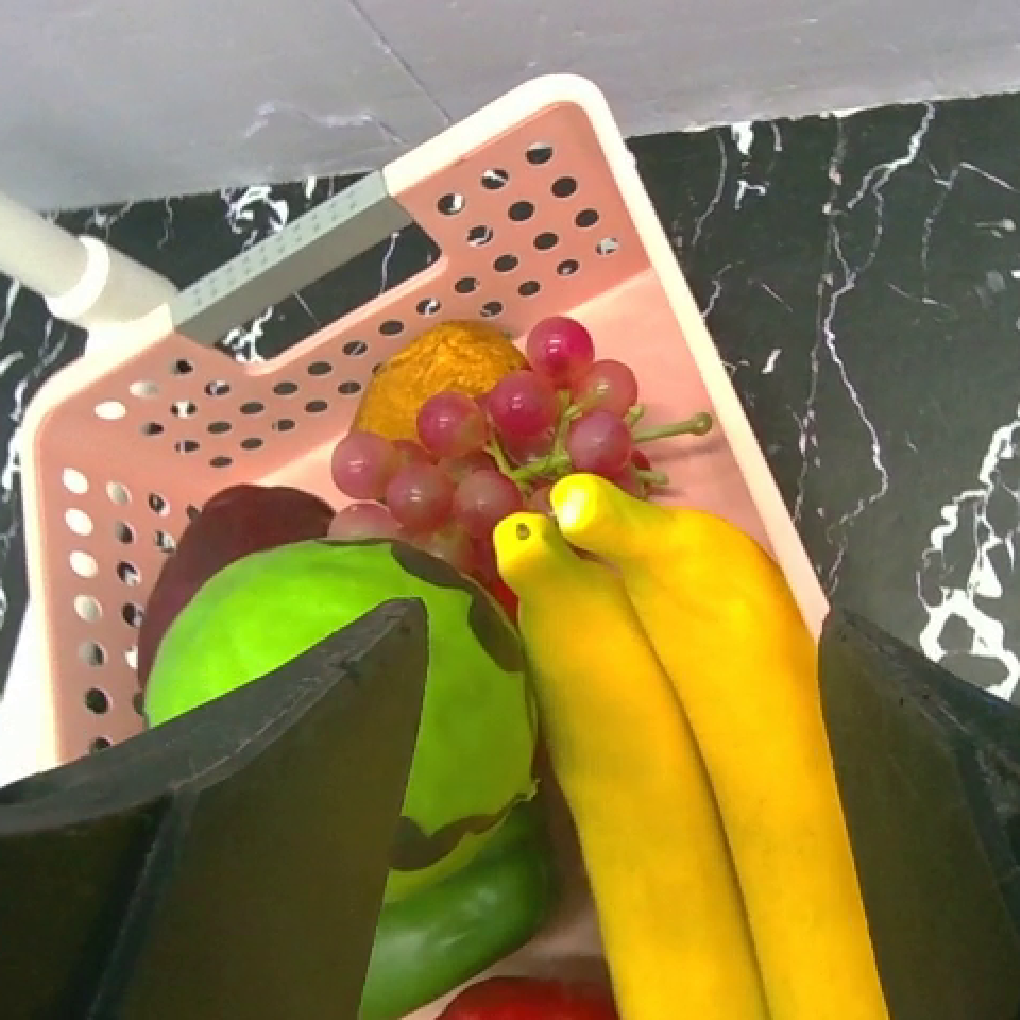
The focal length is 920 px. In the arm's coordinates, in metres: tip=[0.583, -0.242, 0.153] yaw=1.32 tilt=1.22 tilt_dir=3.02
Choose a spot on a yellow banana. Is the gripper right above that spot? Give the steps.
Yellow banana: pixel (613, 723)
Going straight down, the gripper lands at: (694, 670)
Gap right in the image ≈ -0.019 m
Gap up in the image ≈ -0.010 m
Image right, in the arm's axes = (cos(yaw), sin(yaw)) = (cos(1.32), sin(1.32)) = (0.248, 0.969)
Image up, in the arm's axes = (-sin(yaw), cos(yaw)) = (-0.969, 0.248)
Move = gap right · image right + gap up · image up = -0.019 · (0.248, 0.969) + (-0.010) · (-0.969, 0.248) = (0.005, -0.021) m
New position = tip + move = (0.583, -0.242) + (0.005, -0.021) = (0.588, -0.263) m
Distance to move = √(0.005² + (-0.021)²) = 0.022 m
Lined up (within 0.02 m)? 0.022 ≥ 0.02, so no
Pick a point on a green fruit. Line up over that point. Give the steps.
Green fruit: pixel (307, 585)
Going straight down, the gripper lands at: (694, 670)
Gap right in the image ≈ -0.065 m
Gap up in the image ≈ 0.013 m
Image right, in the arm's axes = (cos(yaw), sin(yaw)) = (cos(1.32), sin(1.32)) = (0.248, 0.969)
Image up, in the arm's axes = (-sin(yaw), cos(yaw)) = (-0.969, 0.248)
Move = gap right · image right + gap up · image up = -0.065 · (0.248, 0.969) + 0.013 · (-0.969, 0.248) = (-0.029, -0.060) m
New position = tip + move = (0.583, -0.242) + (-0.029, -0.060) = (0.554, -0.302) m
Distance to move = √((-0.029)² + (-0.060)²) = 0.067 m
Already lined up (within 0.02 m)? 0.067 ≥ 0.02, so no
